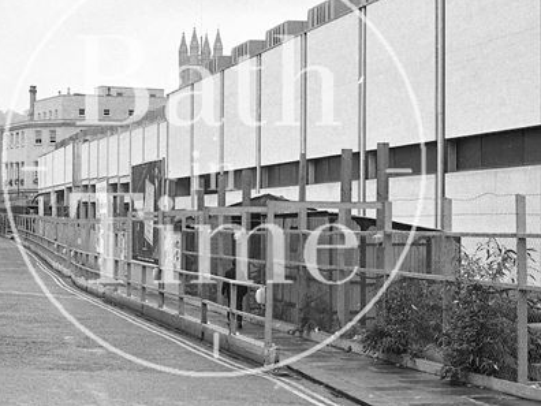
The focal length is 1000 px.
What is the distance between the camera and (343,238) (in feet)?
63.1

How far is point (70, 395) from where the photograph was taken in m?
12.9

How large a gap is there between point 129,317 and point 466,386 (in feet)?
43.4

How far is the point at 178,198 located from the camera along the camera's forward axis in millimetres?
62559

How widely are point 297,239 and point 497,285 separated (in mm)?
7487

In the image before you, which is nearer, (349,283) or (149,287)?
(349,283)

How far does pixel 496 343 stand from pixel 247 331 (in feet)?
25.5

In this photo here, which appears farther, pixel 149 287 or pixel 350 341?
pixel 149 287

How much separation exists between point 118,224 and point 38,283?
20.5ft

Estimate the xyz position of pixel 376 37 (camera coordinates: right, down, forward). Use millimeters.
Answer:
(3855, -6031, 36708)

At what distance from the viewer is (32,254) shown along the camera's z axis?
67.1 m

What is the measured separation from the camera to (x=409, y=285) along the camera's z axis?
1635 centimetres

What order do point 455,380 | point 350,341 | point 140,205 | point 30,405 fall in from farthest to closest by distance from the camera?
1. point 140,205
2. point 350,341
3. point 455,380
4. point 30,405

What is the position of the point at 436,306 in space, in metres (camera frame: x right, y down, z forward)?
(2.57, 1.61, 15.76)

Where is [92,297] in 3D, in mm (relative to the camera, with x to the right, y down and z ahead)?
(-6047, 3202, 33774)

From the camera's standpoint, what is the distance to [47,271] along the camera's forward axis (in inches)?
1990

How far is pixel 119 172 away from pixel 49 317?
52.2 metres

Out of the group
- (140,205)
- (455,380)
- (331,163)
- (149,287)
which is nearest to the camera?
(455,380)

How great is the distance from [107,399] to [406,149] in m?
23.6

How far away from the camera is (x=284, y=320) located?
21917mm

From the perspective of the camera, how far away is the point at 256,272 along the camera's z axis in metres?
22.0

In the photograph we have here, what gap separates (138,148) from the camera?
71329 millimetres

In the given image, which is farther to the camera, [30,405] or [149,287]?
[149,287]
